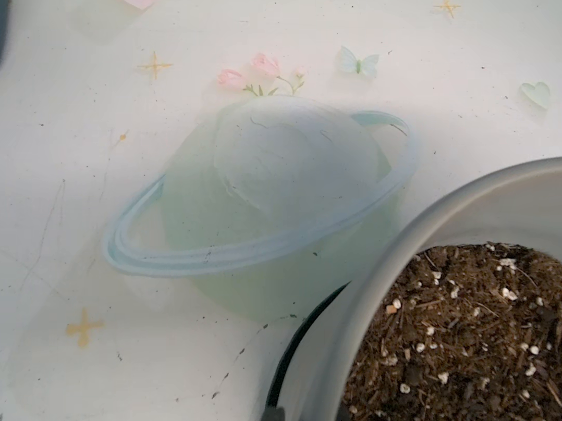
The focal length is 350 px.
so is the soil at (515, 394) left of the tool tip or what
no

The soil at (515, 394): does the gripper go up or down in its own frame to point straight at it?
down

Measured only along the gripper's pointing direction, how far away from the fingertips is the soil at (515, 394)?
roughly 3.8 cm

